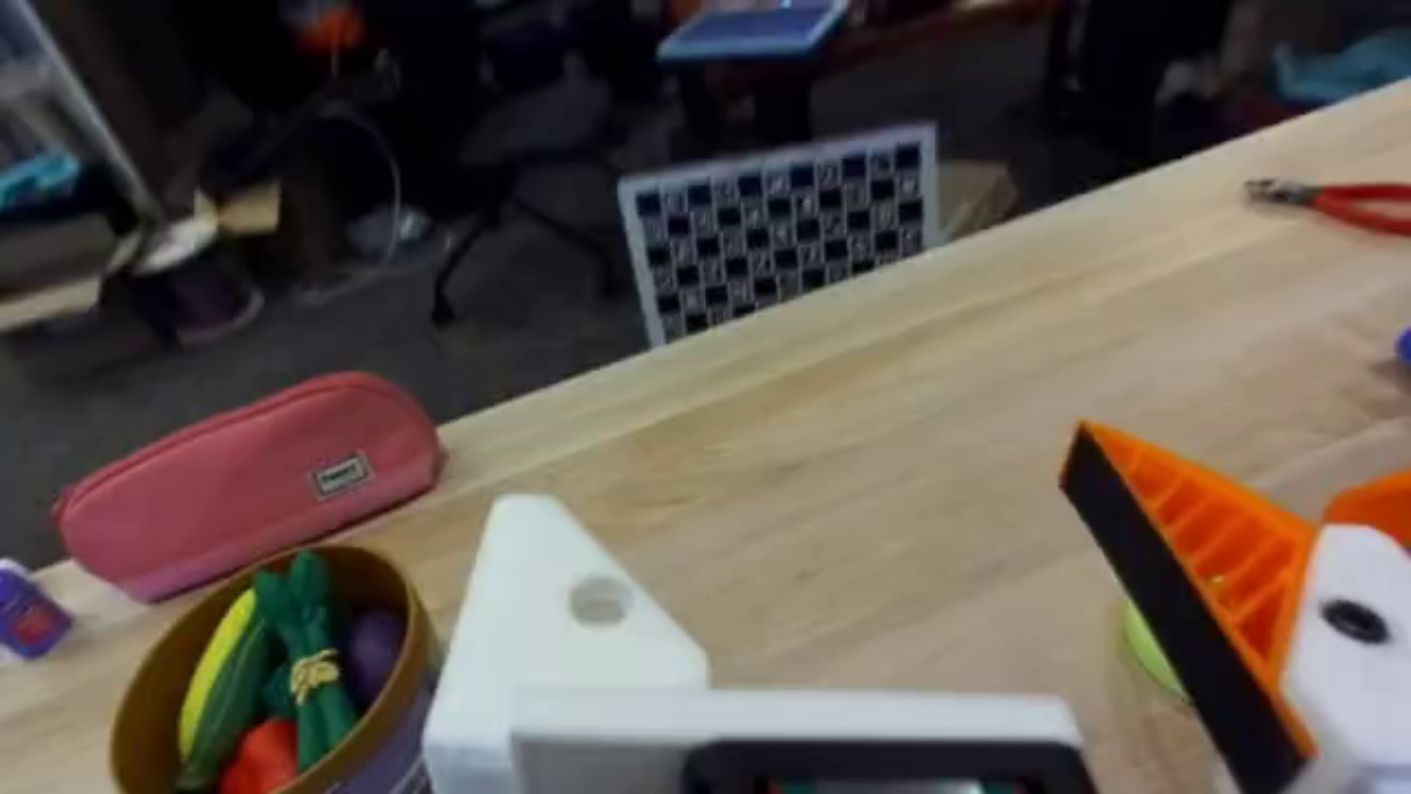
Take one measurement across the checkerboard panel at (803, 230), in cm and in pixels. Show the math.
Real size ~ 62.0 cm
Edges: (629, 263), (937, 205)
Apparent size = sqrt((937 - 629)**2 + (263 - 205)**2) = 313 px
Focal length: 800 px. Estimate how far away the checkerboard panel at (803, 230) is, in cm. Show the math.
Distance = focal length * real size / apparent size = 800 * 62.0 / 313 = 158.5 cm
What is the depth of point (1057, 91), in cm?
260.9
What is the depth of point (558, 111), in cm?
233.5
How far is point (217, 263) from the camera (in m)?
2.695
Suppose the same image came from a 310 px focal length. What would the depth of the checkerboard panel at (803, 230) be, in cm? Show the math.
Distance = focal length * real size / apparent size = 310 * 62.0 / 313 = 61.4 cm
